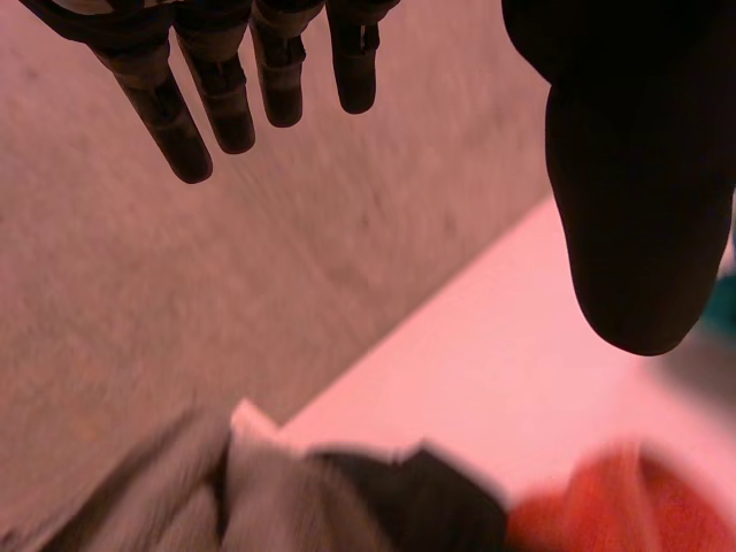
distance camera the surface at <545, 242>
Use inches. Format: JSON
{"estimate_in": 22.8}
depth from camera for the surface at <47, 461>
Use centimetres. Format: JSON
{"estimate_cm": 47.3}
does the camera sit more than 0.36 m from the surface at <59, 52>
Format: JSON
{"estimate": true}
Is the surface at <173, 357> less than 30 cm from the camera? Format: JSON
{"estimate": false}
